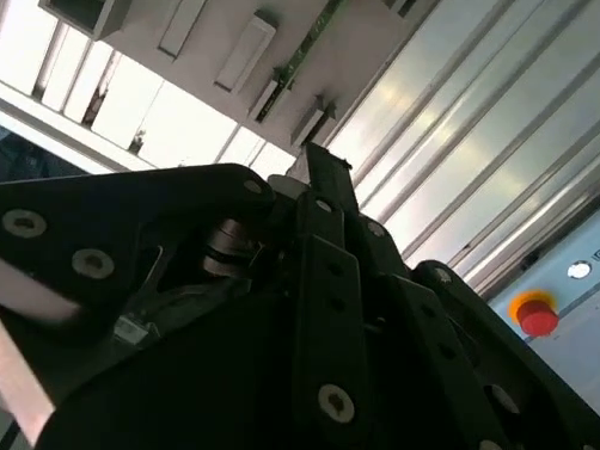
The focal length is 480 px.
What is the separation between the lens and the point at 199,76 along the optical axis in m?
0.321

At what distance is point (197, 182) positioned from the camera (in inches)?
4.21

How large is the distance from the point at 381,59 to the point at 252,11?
91 millimetres

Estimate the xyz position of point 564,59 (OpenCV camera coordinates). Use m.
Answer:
(0.179, -0.113, 0.316)

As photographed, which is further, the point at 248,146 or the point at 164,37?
the point at 248,146

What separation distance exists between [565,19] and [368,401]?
12.77 inches

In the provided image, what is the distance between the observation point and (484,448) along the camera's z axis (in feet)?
0.230

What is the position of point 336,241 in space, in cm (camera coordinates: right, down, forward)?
(0.9, 0.4, 11.4)

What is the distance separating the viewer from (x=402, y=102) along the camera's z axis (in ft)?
1.105

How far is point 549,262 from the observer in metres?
0.375

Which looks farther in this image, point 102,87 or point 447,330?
point 102,87

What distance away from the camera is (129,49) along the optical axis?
1.027 ft

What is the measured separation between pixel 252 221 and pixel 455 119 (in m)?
0.272

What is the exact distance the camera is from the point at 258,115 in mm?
318

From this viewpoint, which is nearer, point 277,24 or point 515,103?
point 277,24

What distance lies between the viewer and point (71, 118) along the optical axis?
0.352 meters

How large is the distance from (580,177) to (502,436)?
35.2cm
